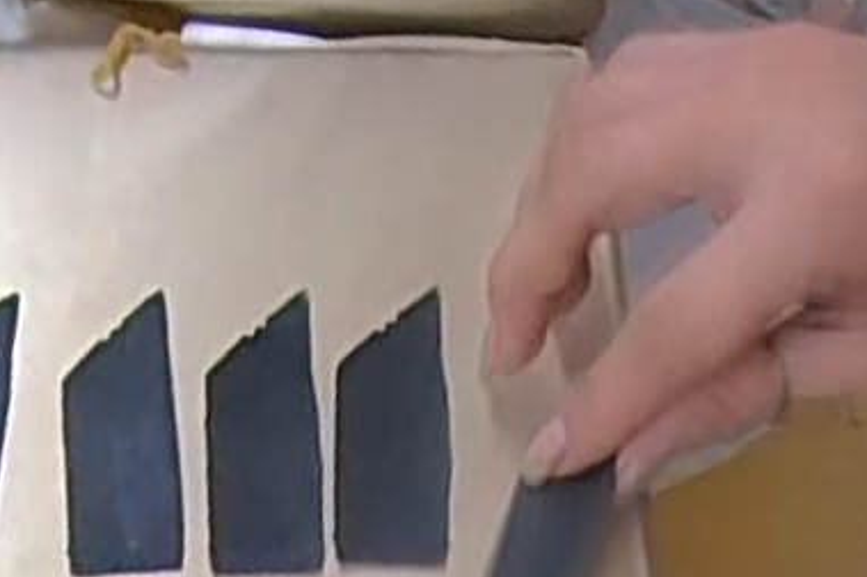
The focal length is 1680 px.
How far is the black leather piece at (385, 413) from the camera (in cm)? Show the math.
Endpoints: (425, 294), (423, 570)
Real span: about 5.8 cm
Span in pixels = sqrt((425 - 423)^2 + (570 - 294)^2) = 276 px
Distance from the camera = focal length * real span / span in pixels = 1680 * 5.8 / 276 = 35.3 cm
